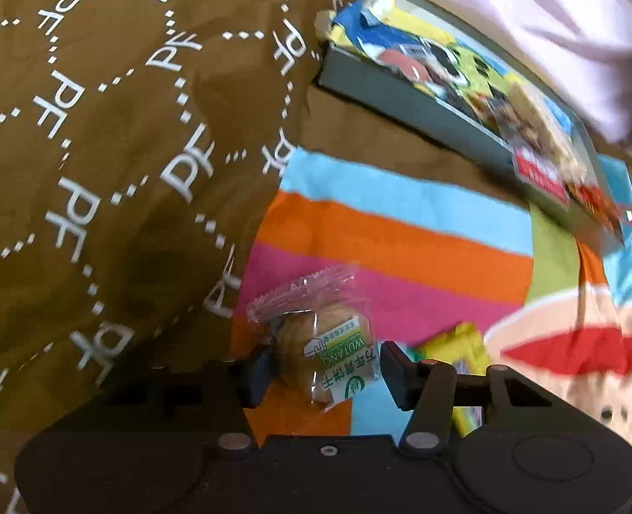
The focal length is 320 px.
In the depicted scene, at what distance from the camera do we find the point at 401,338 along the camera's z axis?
18.3cm

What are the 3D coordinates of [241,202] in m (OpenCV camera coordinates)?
(-0.041, -0.030, 0.171)

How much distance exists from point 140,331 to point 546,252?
0.289 meters

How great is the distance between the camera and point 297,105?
0.200m

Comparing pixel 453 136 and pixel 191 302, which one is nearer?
pixel 191 302

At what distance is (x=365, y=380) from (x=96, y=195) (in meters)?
0.156

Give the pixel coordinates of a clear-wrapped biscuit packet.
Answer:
(326,349)

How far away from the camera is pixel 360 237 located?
18.6 cm

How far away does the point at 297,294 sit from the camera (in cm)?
14.9

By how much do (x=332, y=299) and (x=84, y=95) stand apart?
177mm

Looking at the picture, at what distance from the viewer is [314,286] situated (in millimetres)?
151

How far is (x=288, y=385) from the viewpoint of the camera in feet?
0.460

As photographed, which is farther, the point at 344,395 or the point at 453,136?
the point at 453,136

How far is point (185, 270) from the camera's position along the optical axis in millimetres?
135

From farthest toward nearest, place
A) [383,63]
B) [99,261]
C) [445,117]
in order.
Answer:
[445,117] → [383,63] → [99,261]

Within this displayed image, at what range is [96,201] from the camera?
12.6 cm

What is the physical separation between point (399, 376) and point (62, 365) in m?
0.135

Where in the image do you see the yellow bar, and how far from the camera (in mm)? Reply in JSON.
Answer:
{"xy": [458, 349], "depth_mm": 182}

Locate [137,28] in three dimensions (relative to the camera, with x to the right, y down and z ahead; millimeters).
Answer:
(-105, -134, 130)
